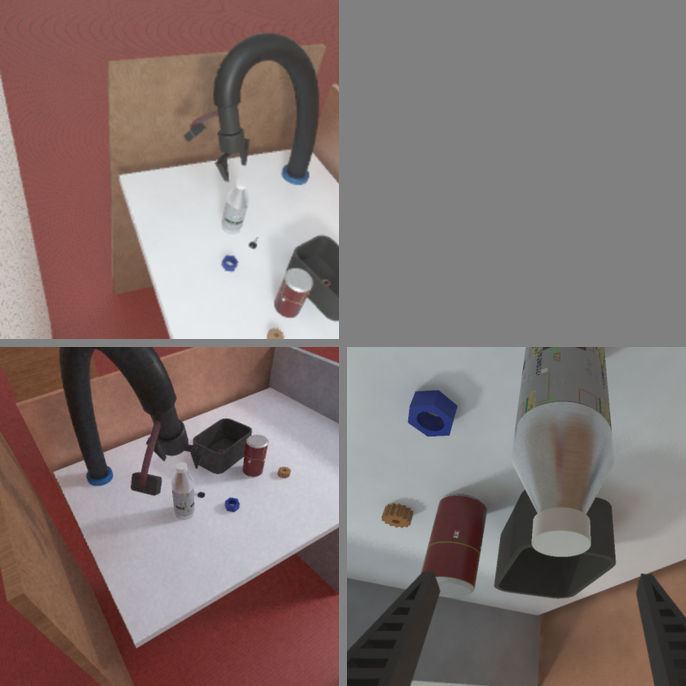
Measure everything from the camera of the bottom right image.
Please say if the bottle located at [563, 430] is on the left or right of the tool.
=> Right
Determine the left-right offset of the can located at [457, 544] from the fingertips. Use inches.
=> Left: 4.7 inches
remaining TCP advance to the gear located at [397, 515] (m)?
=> 0.268 meters
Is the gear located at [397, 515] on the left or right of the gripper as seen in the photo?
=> Left
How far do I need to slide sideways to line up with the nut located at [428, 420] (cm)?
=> Left: 12.0 centimeters
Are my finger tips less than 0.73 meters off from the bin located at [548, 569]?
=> Yes
